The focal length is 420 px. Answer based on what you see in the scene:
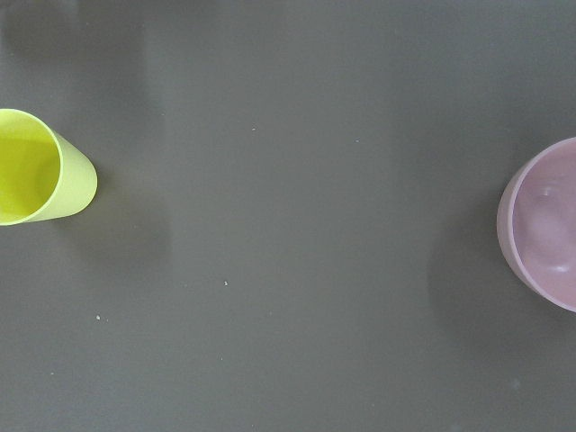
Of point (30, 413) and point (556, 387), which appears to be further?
point (556, 387)

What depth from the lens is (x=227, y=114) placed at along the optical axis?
353 millimetres

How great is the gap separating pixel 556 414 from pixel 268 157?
1.089 ft

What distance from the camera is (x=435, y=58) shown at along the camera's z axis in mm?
365

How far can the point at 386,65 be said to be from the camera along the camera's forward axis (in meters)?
0.362

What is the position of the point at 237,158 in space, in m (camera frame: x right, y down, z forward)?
(-0.043, -0.050, 0.352)

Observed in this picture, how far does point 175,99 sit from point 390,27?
0.195 m

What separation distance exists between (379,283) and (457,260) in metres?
0.071

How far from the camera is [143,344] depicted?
34.2 cm

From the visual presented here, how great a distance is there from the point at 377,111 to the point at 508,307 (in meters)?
0.204

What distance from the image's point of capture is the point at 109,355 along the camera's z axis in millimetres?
341

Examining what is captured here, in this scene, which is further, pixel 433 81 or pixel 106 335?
pixel 433 81

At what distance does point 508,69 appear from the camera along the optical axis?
1.207 feet

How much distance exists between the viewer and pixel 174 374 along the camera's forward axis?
1.124 feet

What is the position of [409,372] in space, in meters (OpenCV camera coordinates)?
(0.102, 0.130, 0.353)

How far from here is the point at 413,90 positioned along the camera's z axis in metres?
0.363

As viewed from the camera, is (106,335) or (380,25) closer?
(106,335)

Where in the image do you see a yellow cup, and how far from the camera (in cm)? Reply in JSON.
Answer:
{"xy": [35, 169], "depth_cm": 33.2}
